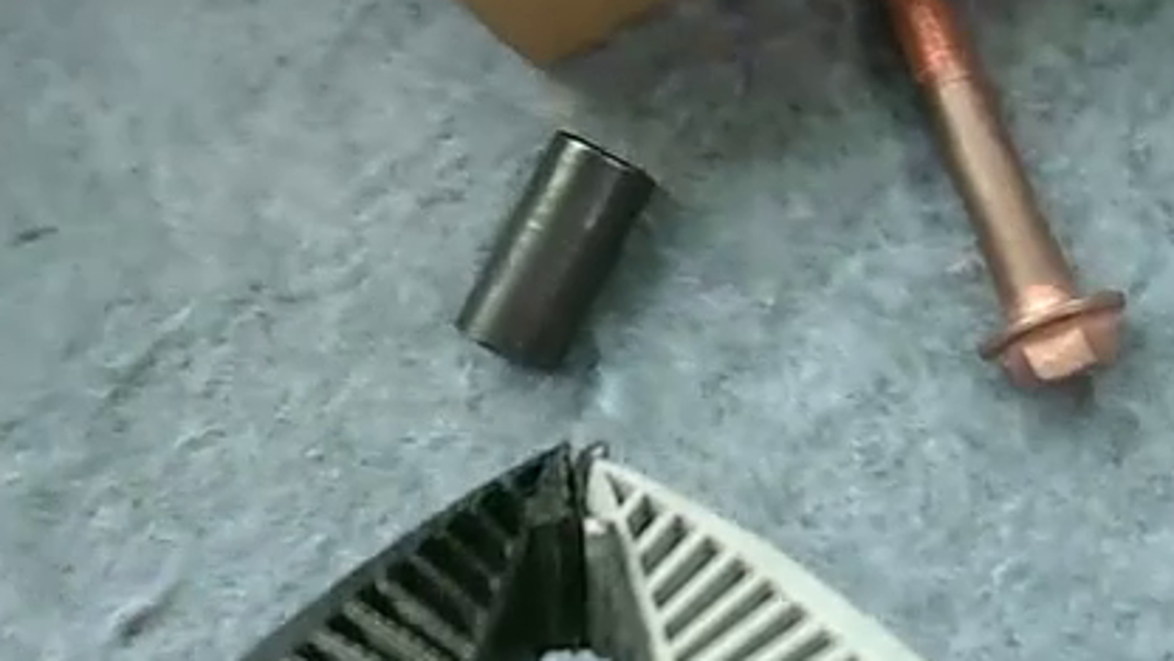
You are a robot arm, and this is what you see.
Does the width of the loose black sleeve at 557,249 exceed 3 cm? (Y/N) N
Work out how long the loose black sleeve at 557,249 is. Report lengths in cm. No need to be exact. 3 cm
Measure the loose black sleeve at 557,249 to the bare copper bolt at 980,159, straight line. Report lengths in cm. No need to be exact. 6 cm
